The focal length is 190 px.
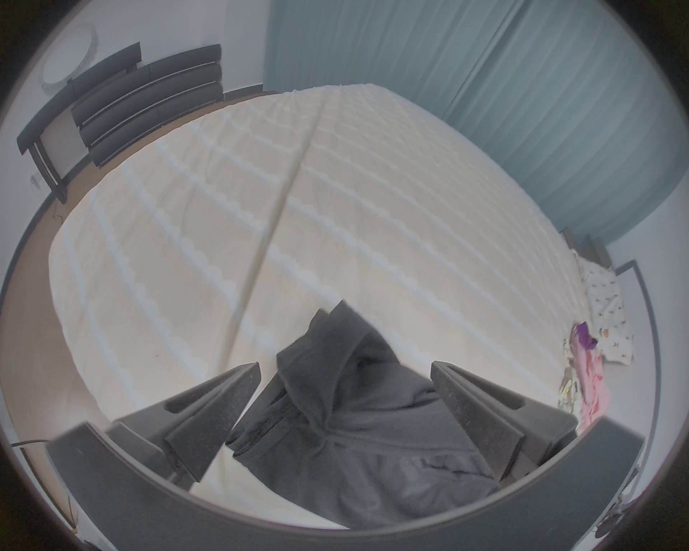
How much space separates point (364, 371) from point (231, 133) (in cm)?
46.1

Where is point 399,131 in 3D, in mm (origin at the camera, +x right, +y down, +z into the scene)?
(165, -427, 454)

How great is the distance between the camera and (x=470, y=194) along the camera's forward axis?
412 mm

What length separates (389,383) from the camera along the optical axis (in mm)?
171

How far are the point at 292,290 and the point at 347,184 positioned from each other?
197mm

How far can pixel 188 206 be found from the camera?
0.199 m

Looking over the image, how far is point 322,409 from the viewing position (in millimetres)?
146

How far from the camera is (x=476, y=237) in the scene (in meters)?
0.333

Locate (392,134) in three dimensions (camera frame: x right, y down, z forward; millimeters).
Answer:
(136, -393, 431)

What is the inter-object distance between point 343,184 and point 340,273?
0.158 m

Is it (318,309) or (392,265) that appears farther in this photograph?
(392,265)

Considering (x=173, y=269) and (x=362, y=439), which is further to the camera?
(x=173, y=269)

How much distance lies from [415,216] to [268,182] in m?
0.242

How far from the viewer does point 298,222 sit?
231 millimetres

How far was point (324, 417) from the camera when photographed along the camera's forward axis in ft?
0.476

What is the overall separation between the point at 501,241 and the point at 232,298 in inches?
21.53

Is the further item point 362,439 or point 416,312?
point 416,312

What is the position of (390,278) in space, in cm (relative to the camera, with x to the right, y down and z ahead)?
(6.0, 0.4, 23.4)

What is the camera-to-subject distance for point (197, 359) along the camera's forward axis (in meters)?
0.140

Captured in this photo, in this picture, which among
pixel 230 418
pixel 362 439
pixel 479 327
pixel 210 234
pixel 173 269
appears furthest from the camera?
pixel 479 327

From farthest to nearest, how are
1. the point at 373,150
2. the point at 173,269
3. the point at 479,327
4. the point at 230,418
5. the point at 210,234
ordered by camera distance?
the point at 373,150 → the point at 479,327 → the point at 210,234 → the point at 173,269 → the point at 230,418

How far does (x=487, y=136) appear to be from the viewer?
837 mm

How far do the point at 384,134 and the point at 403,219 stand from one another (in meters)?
0.310
